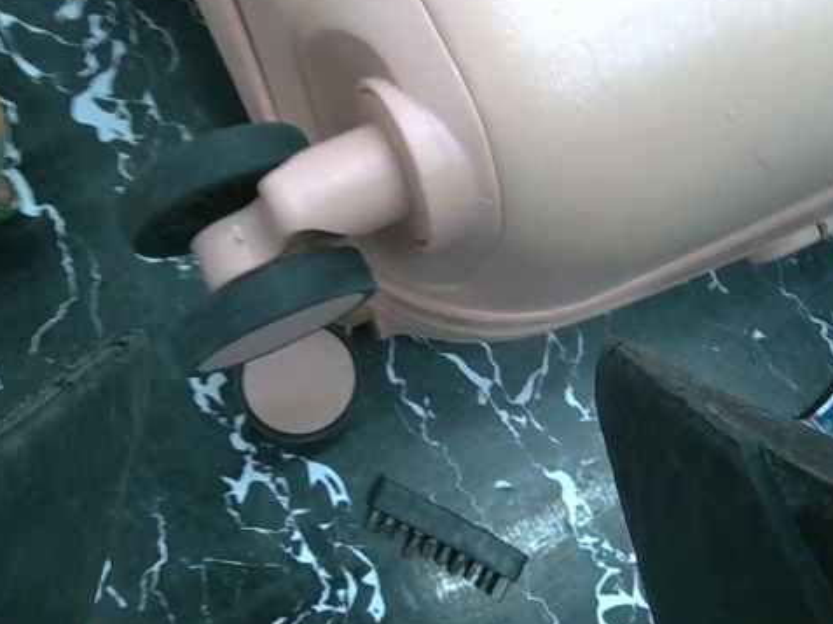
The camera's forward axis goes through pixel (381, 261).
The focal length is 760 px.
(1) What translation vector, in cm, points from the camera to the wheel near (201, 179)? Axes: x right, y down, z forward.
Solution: (-4.2, -1.9, 17.6)
